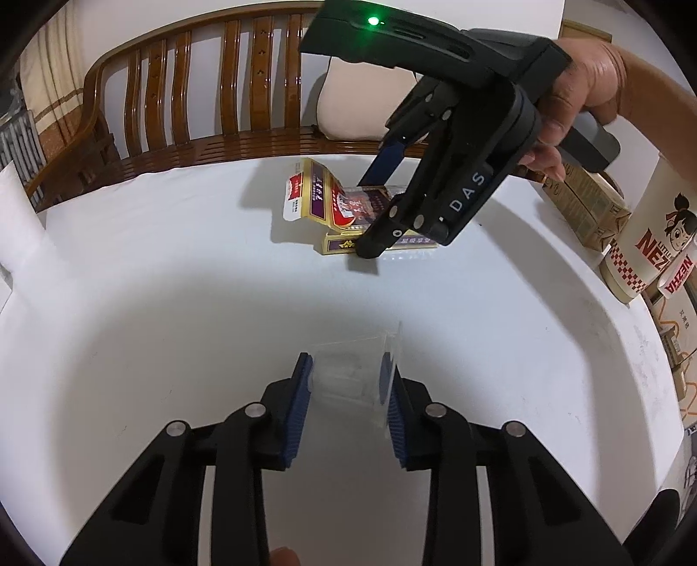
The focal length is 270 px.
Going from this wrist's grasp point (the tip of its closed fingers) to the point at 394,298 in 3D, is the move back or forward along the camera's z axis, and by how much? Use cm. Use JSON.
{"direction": "forward", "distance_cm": 3.4}

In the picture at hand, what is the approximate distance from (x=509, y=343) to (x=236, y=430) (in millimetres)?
163

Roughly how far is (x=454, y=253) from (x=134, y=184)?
360mm

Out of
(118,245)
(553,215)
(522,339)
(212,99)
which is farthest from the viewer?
(212,99)

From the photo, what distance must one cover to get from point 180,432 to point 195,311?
10.0 centimetres

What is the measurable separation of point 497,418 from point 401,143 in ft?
0.636

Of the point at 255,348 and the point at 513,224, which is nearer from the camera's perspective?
the point at 255,348

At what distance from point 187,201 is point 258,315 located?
0.505 feet

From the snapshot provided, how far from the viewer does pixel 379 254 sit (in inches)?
6.81

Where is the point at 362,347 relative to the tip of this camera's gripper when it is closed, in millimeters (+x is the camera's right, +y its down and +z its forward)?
(9, -6, 11)

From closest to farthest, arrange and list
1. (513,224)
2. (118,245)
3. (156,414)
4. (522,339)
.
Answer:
1. (156,414)
2. (522,339)
3. (118,245)
4. (513,224)

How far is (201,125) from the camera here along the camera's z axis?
83.0 cm

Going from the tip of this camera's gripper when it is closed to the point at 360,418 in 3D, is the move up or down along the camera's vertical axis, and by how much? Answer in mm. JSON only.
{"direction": "down", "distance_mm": 26}

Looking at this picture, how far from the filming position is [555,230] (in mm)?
243

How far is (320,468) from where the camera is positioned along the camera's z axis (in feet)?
0.339

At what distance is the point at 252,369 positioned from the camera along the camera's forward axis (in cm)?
12.9

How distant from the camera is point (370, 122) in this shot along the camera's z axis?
77.4 centimetres

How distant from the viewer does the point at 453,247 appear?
0.198 m

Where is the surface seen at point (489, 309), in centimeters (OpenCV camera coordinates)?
(9.8, 1.2, 16.5)

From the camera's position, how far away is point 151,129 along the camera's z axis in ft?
2.417

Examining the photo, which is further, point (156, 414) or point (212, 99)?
point (212, 99)

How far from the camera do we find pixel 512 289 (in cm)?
17.8

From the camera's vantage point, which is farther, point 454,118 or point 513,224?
point 513,224

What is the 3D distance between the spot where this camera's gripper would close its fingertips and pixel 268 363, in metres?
0.040

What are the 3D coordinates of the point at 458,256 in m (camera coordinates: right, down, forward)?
(0.087, -0.028, 0.193)

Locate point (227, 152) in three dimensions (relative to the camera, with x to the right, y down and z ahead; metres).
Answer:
(-0.403, -0.477, 0.752)

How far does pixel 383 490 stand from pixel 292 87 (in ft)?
3.646
